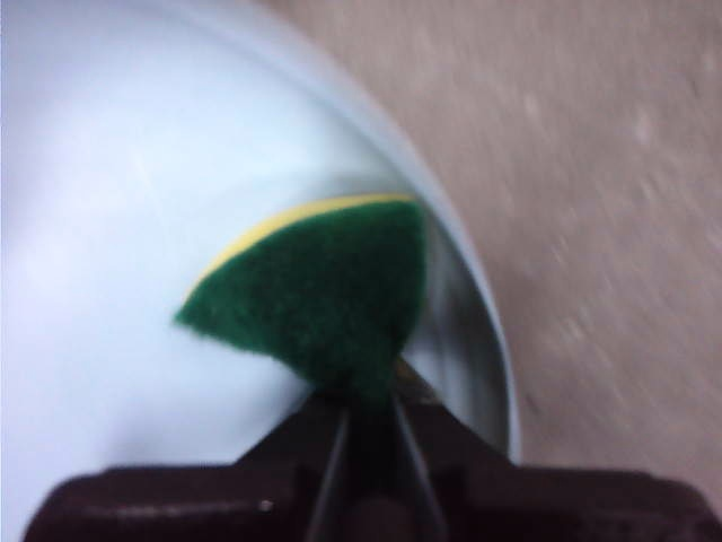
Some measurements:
The estimated depth of the cloth located at 323,299 from the camera is 116mm.
The depth at the spot at 384,401 is 106mm.
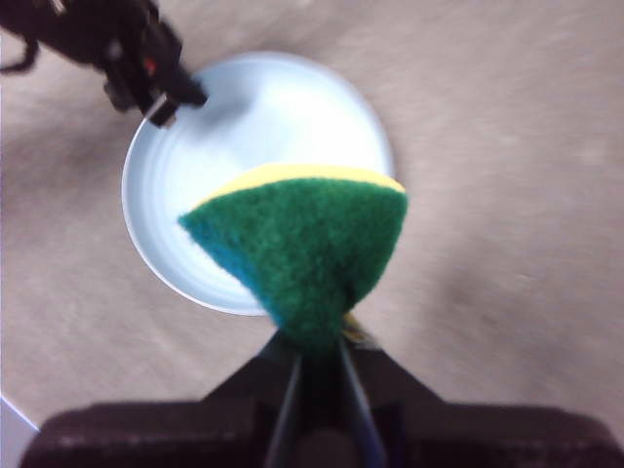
The estimated depth of the plate located at 274,108 from the camera is 397mm.
The depth at the cloth located at 303,249 is 96mm.
